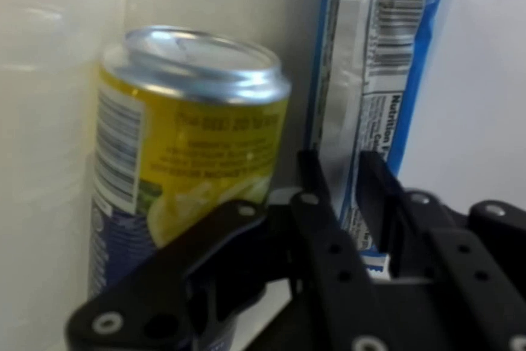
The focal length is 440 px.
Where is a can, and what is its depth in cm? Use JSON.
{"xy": [195, 89], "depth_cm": 12.1}
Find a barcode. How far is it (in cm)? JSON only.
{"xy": [120, 113], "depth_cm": 12.6}
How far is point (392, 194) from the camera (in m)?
0.133
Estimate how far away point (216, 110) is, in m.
0.123
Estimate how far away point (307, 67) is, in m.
0.179
